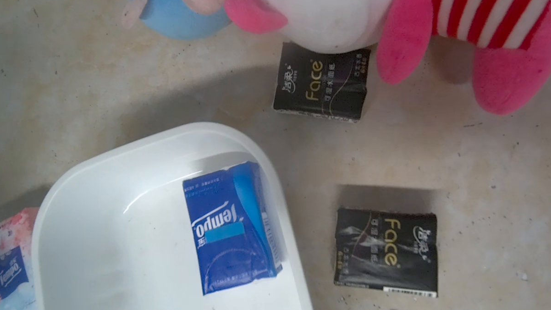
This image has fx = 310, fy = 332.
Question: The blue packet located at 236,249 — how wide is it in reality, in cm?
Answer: Probably around 5.1 centimeters.

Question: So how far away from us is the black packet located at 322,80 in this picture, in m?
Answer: Roughly 0.211 meters.

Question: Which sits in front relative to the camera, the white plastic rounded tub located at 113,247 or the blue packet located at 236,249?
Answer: Should be the blue packet.

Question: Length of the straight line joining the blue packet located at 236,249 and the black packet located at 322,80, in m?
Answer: About 0.119 meters, straight-line.

